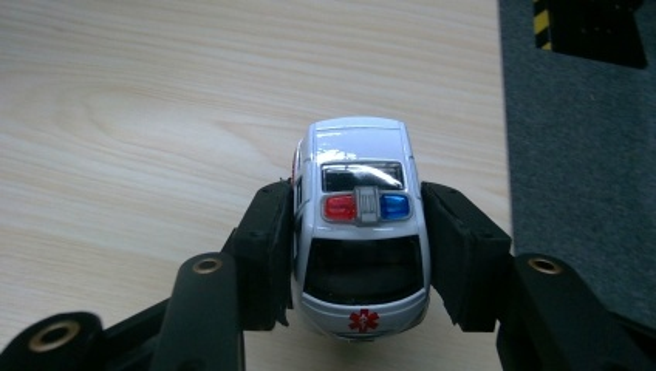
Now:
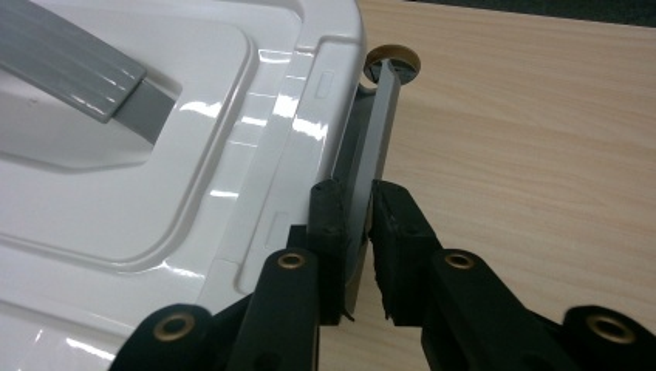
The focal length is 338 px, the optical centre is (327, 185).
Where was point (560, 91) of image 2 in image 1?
out of view
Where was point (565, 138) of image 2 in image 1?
out of view
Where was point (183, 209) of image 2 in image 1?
out of view
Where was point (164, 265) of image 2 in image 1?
out of view
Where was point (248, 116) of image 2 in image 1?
out of view
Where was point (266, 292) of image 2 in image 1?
on the gripper
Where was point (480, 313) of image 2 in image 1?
on the gripper
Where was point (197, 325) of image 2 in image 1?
on the gripper
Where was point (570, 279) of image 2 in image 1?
out of view
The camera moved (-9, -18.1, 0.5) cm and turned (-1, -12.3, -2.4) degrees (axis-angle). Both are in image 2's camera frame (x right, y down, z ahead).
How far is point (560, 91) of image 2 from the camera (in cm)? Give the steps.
In image 1: out of view, so can't triangulate
Depth by eye ≈ 25.9 cm
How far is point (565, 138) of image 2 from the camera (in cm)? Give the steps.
In image 1: out of view, so can't triangulate
Depth by eye ≈ 24.2 cm
